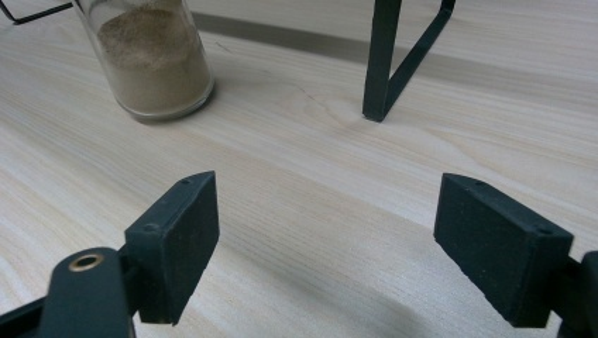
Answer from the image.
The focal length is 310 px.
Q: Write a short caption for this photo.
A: A robot gripper's open black jaws hover over a pale wood-grain surface, with a jar of powder and a dark metal stand behind.
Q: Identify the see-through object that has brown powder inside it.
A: It is a clear glass jar.
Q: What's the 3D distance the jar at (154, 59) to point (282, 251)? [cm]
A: 7.0
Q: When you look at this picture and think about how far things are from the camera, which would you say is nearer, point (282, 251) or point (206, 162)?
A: point (282, 251)
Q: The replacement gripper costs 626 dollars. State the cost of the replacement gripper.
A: 626 dollars
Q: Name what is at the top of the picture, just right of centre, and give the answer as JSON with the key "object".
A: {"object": "dark metal leg of a stand"}
